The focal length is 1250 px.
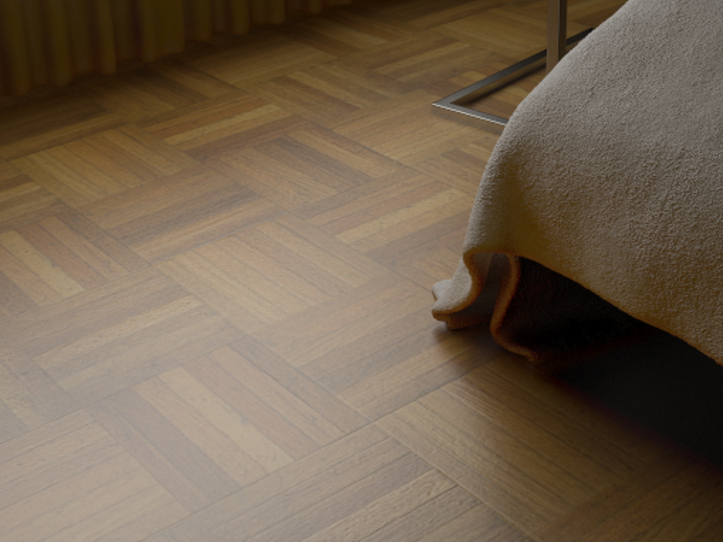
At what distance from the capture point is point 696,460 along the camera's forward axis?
1.49 metres

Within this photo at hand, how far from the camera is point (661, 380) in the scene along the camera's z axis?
1630mm

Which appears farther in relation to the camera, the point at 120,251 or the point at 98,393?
the point at 120,251

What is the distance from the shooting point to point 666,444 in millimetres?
1520

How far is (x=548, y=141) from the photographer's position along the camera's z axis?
57.9 inches

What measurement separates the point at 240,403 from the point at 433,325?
0.31m

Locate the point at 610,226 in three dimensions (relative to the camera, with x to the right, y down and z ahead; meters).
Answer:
(0.27, -0.05, 1.41)

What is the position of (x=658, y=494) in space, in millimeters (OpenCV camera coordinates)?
(322, 241, 1445)

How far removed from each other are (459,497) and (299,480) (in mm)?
182

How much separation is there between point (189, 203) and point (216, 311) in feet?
1.16

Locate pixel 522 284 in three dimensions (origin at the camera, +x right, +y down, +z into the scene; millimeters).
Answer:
(209, 16, 1682)

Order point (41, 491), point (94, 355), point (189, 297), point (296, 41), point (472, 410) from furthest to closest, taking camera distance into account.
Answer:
point (296, 41)
point (189, 297)
point (94, 355)
point (472, 410)
point (41, 491)

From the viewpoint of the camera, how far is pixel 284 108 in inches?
96.4

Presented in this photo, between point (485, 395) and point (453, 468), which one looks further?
point (485, 395)

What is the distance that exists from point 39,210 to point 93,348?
1.51ft

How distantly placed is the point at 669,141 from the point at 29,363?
0.88 meters

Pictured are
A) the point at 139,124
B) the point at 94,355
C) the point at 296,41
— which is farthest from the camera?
the point at 296,41

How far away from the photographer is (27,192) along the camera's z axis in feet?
7.06

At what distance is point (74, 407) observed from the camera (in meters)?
1.60

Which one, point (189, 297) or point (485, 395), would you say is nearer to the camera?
point (485, 395)

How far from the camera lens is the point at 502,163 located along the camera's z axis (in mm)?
1503

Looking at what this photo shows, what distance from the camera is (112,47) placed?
2525 mm

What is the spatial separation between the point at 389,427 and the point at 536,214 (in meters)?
0.31
